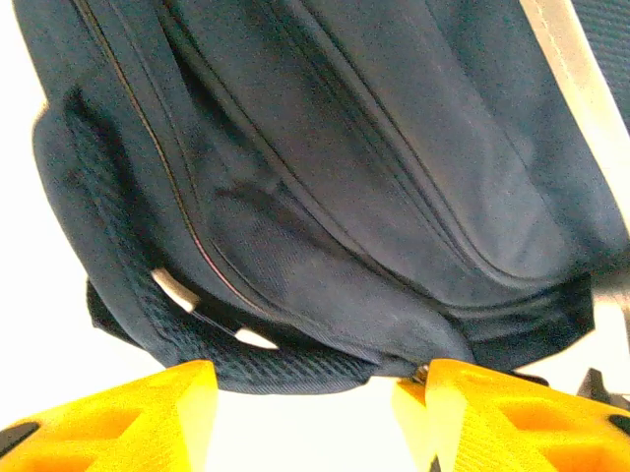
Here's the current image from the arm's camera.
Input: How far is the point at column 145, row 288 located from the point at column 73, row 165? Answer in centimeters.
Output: It comes to 4.2 cm.
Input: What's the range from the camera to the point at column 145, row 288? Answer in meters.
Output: It's 0.123 m away.
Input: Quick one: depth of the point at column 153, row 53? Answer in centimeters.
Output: 10.6 cm from the camera.
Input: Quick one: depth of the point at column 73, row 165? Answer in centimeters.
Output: I'd estimate 11.1 cm.
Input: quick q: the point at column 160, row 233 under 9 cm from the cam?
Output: no
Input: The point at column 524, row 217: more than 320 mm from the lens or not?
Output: no
